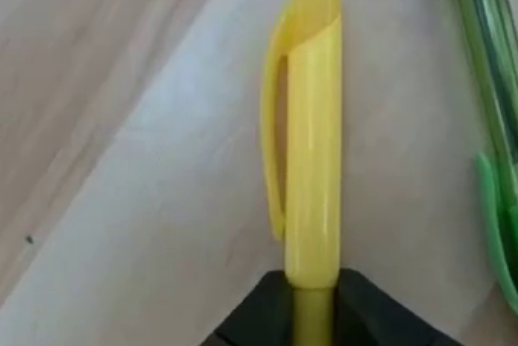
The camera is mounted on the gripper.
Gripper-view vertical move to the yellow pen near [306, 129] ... up
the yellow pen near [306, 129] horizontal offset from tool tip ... left 3mm
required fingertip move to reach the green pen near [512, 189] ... right 36mm, up 27mm, back 7mm
